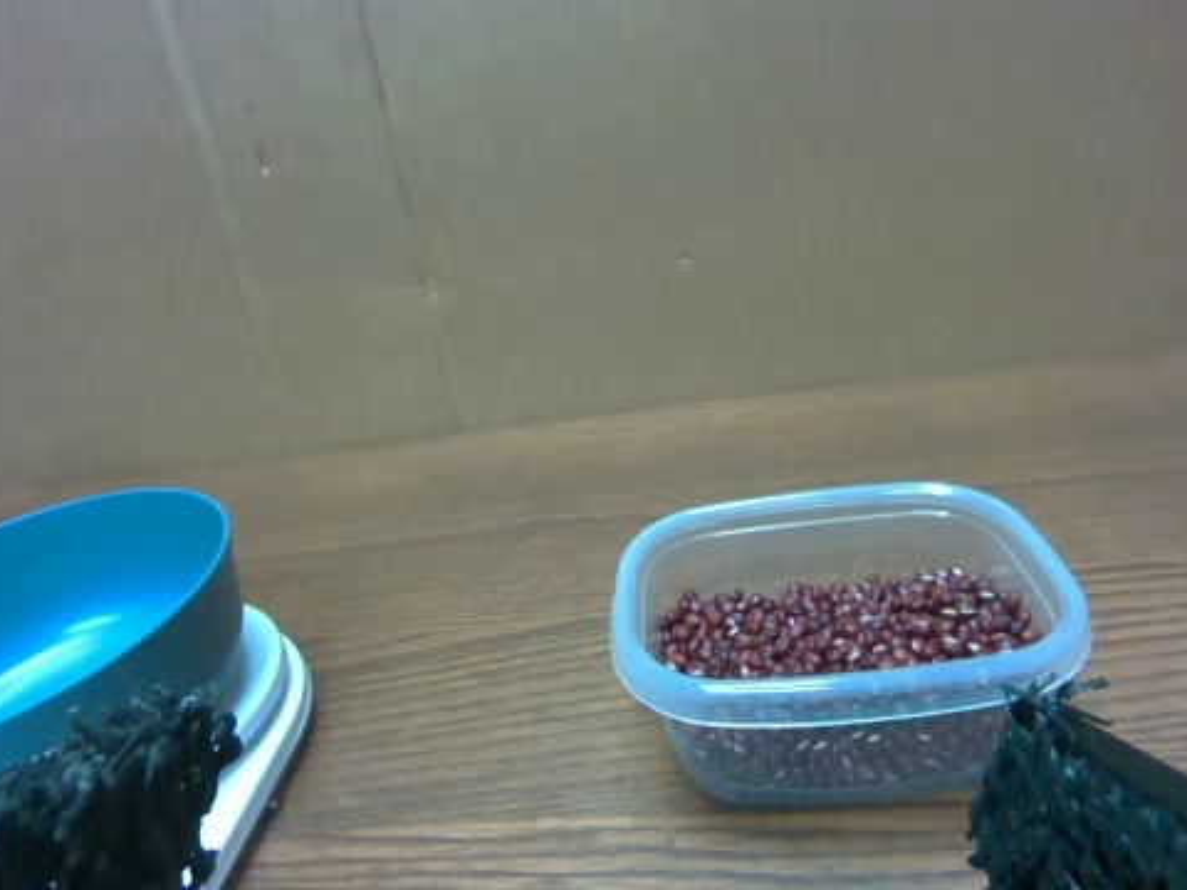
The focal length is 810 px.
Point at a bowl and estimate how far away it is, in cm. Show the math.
Pixel: (859, 737)
Edge pixels: (615, 666), (1088, 623)
Apparent size = √((1088 - 615)² + (666 - 623)²) = 475 px
Actual size ≈ 15.1 cm
Depth = focal length · actual size / apparent size = 810 · 15.1 / 475 = 25.7 cm
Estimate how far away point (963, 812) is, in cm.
27.9
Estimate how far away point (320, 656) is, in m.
0.42
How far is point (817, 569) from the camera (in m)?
0.35
